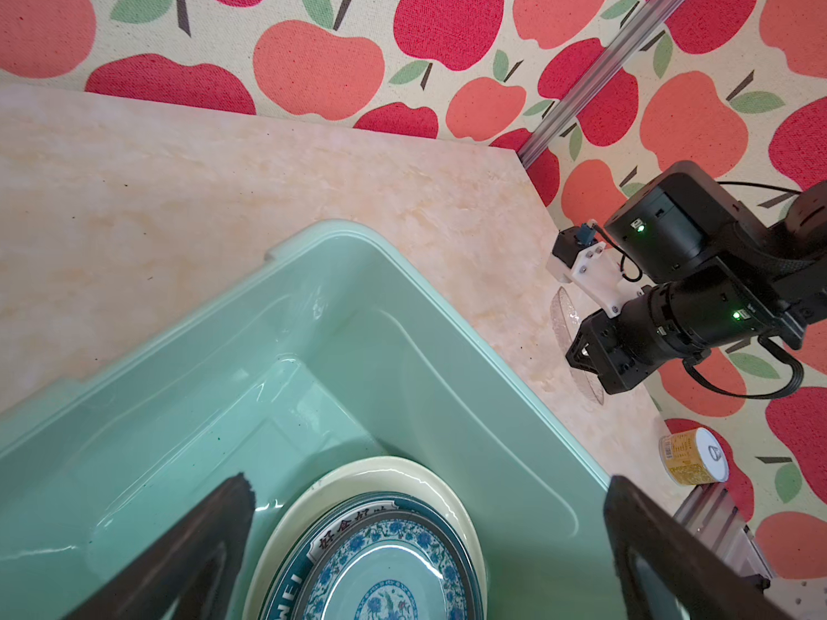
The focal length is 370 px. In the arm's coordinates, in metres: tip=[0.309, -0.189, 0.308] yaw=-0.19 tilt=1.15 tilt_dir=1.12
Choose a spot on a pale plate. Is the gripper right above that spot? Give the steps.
Pale plate: pixel (381, 473)
Where the gripper would land: (250, 539)
Error right in the image: about 0.097 m
Error up in the image: about 0.048 m
Image right, in the arm's axes = (cos(yaw), sin(yaw)) = (cos(-0.19), sin(-0.19)) = (0.982, -0.189)
Image up, in the arm's axes = (-sin(yaw), cos(yaw)) = (0.189, 0.982)
Move = error right * image right + error up * image up = 0.097 * (0.982, -0.189) + 0.048 * (0.189, 0.982) = (0.104, 0.029) m
Target = tip + move = (0.309, -0.189) + (0.104, 0.029) = (0.413, -0.160) m
Distance to move = sqrt(0.104^2 + 0.029^2) = 0.108 m
Lined up (within 0.02 m)? 0.108 >= 0.02, so no
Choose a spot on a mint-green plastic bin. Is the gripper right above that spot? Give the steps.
Mint-green plastic bin: pixel (329, 367)
Where the gripper would land: (250, 539)
Error right in the image: about 0.035 m
Error up in the image: about 0.133 m
Image right, in the arm's axes = (cos(yaw), sin(yaw)) = (cos(-0.19), sin(-0.19)) = (0.982, -0.189)
Image up, in the arm's axes = (-sin(yaw), cos(yaw)) = (0.189, 0.982)
Move = error right * image right + error up * image up = 0.035 * (0.982, -0.189) + 0.133 * (0.189, 0.982) = (0.060, 0.124) m
Target = tip + move = (0.309, -0.189) + (0.060, 0.124) = (0.369, -0.065) m
Distance to move = sqrt(0.060^2 + 0.124^2) = 0.138 m
Lined up (within 0.02 m)? 0.138 >= 0.02, so no
